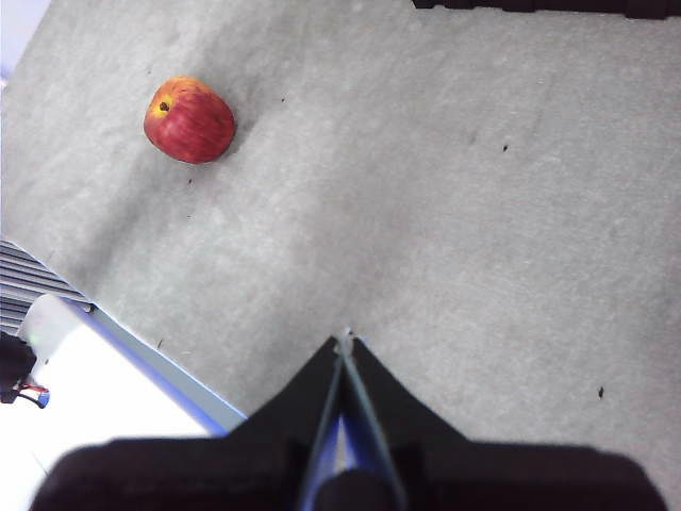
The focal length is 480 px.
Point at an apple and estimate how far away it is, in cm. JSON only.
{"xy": [187, 119], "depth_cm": 41.1}
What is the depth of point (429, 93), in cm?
37.5
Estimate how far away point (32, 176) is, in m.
0.623
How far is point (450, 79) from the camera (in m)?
0.369
